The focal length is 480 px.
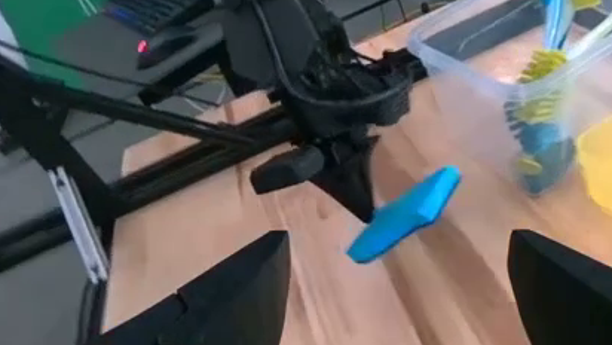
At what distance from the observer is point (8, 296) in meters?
0.69

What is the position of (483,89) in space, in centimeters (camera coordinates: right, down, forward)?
(15.3, -7.1, 39.8)

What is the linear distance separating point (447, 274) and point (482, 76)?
0.607ft

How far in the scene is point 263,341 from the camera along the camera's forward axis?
0.287ft

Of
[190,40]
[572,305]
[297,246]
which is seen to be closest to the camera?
[572,305]

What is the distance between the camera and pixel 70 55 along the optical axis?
1.15 meters

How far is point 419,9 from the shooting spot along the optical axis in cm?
266.6

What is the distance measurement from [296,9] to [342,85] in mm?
85

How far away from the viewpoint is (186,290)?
78 mm

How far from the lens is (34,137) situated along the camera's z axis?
62.4 centimetres

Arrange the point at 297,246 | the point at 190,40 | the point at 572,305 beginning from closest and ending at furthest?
the point at 572,305, the point at 297,246, the point at 190,40

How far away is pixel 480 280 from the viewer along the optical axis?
0.42m

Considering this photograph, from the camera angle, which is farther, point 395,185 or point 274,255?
point 395,185

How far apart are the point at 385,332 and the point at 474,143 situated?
233mm

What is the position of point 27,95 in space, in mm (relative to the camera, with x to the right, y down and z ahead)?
(-321, -89, 596)

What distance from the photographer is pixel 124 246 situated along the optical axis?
672 millimetres

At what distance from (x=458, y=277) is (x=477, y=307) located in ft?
0.12

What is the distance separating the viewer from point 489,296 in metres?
0.41

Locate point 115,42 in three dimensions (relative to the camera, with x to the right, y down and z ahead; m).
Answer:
(-0.414, -0.286, 1.104)

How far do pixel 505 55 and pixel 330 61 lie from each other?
0.38 m

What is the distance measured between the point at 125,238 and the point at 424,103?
0.45m

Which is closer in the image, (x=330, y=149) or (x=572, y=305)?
(x=572, y=305)

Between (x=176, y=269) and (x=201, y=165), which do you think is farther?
(x=201, y=165)
